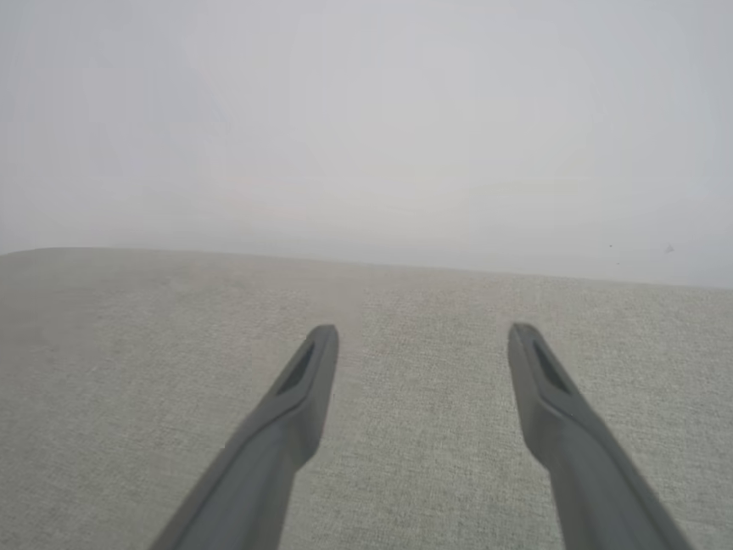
Q: What is the depth value of point column 13, row 509 in cm? Number only.
A: 24.1
Q: What's the spatial distance between point column 248, row 58 and point column 25, row 263 in cm? Number only.
A: 36.4
Q: How far into the scene is point column 248, row 58, counting from the camera in cm? Number only.
A: 48.7
Q: Which of these is closer to the viewer: point column 399, row 246 or point column 423, row 512?
A: point column 423, row 512
Q: So how far away from us is point column 25, row 263 in this picture in cm? Number only.
A: 53.8
Q: Estimate the distance between the camera and point column 535, row 234. Use cm. Number only.
A: 49.0
Q: How far does point column 675, row 128 lie from the point of view of this shot in cm? Number only.
A: 38.5
